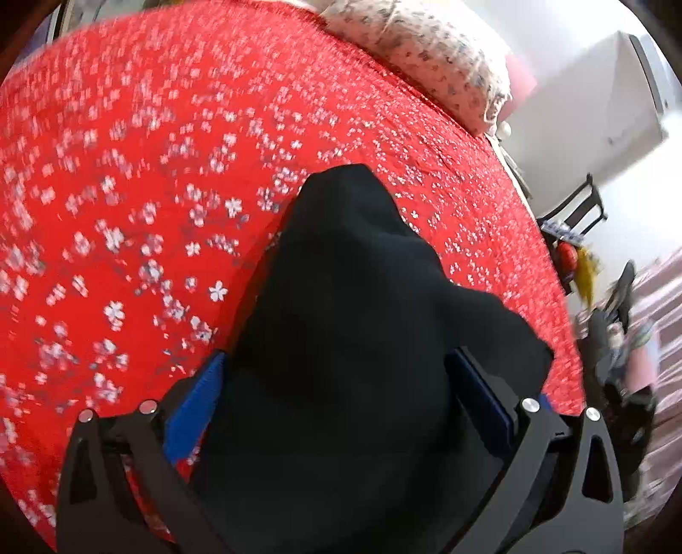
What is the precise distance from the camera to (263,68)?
24.3 cm

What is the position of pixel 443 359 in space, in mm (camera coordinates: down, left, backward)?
(38, -49, -114)

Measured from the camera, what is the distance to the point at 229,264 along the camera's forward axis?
0.126 metres

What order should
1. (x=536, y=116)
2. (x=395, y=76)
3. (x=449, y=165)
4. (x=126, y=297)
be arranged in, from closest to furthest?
1. (x=126, y=297)
2. (x=449, y=165)
3. (x=395, y=76)
4. (x=536, y=116)

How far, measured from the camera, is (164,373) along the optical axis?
86 mm

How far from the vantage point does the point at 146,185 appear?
11.3cm

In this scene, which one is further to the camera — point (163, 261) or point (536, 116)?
point (536, 116)

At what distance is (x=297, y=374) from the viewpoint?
0.105 m

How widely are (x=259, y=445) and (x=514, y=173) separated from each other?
1781 millimetres

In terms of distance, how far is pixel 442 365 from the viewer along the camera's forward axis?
0.112 meters

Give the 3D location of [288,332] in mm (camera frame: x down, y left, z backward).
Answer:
(23, 22, -111)

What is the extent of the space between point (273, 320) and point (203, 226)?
2.56 inches

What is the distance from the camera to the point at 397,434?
0.313 ft

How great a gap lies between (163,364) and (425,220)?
0.250 m

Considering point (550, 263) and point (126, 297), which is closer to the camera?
point (126, 297)

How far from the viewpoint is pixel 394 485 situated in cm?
8.4

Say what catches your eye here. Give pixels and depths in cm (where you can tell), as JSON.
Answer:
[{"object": "red flowered bedspread", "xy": [127, 170], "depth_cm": 10.8}, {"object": "flowered pillow", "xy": [426, 56]}, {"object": "black pants", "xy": [362, 341], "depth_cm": 11.0}]

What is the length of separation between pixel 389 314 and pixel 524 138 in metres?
2.034
